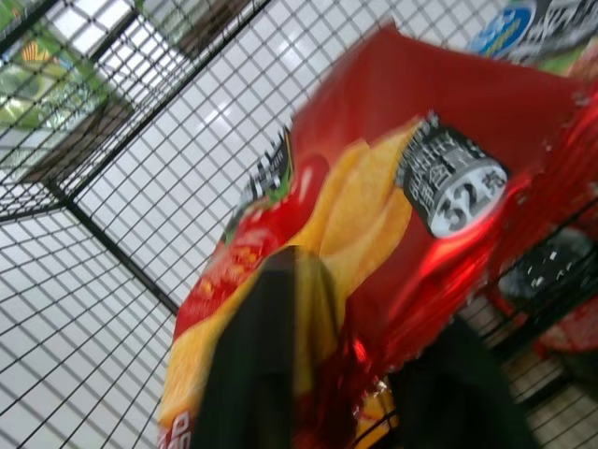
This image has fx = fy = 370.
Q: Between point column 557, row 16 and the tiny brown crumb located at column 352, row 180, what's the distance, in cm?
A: not in the image
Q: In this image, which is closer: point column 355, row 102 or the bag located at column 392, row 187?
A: bag located at column 392, row 187
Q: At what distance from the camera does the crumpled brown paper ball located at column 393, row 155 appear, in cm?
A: no crumpled brown paper ball in view
